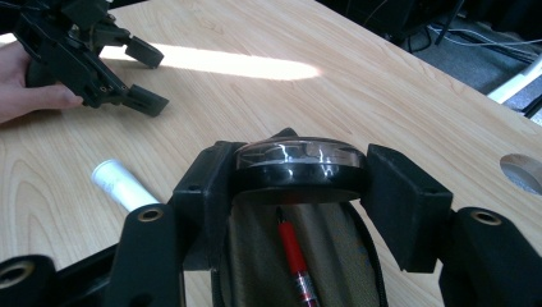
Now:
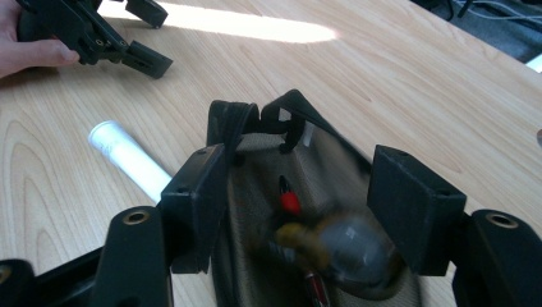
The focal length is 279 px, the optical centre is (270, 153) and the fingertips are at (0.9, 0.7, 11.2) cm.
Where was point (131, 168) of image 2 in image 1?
[130, 203]
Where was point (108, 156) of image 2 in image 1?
[109, 193]
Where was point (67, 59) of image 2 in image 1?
[71, 102]
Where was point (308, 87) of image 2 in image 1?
[294, 122]
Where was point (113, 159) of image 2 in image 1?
[114, 195]
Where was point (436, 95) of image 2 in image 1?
[410, 126]
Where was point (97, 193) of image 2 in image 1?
[99, 228]
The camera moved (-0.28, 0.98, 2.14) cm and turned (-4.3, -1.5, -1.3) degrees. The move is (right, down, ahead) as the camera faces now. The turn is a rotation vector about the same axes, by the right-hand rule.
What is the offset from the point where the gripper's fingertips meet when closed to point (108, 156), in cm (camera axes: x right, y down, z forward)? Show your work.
Match in image 1: (109, 193)
Lens distortion: small
Corrected for the turn = (109, 193) rotated by (4.3, 1.5, 1.3) degrees = (119, 168)
Disparity in y = 168 - 156 = 12 px
Pixels from centre = 168 - 153 = 15 px
Depth = (focal length * move down - pixels from centre * move ahead) / disparity = (279 * 0.98 - 15 * 2.14) / 12 = (273.42 - 32.1) / 12 = 241.32 / 12 = 20.1 cm
Right of the camera ≈ -11.8 cm
Down from the camera ≈ 0.3 cm
Offset = (right, down, depth) - fingertips = (-11.8, 0.3, 20.1) - (0.9, 0.7, 11.2) = (-12.7, -0.4, 8.9) cm
Is that point where the fingertips would close? no
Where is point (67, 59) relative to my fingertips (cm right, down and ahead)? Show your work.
Match in image 1: (71, 102)
Lens distortion: small
Corrected for the turn = (71, 102) rotated by (4.3, 1.5, 1.3) degrees = (80, 77)
Disparity in y = 77 - 59 = 18 px
Pixels from centre = 77 - 153 = -76 px
Depth = (focal length * move down - pixels from centre * move ahead) / disparity = (279 * 0.98 - (-76) * 2.14) / 18 = (273.42 - (-162.64)) / 18 = 436.06 / 18 = 24.2 cm
Right of the camera ≈ -17.9 cm
Down from the camera ≈ -8.2 cm
Offset = (right, down, depth) - fingertips = (-17.9, -8.2, 24.2) - (0.9, 0.7, 11.2) = (-18.8, -8.9, 13.0) cm
Is that point where the fingertips would close? no
